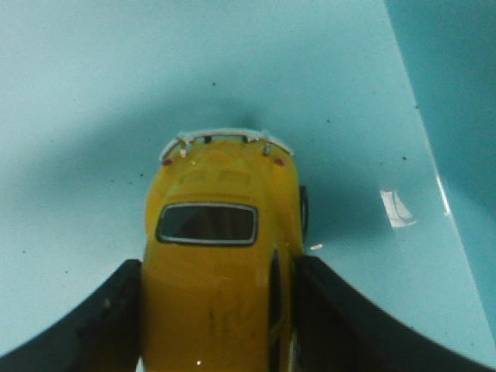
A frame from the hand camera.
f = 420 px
How much should the claw move across and up or down to aim at the yellow beetle at 225,223? Use centimeters. Count right and up as positive.
Answer: +0.1, +2.6
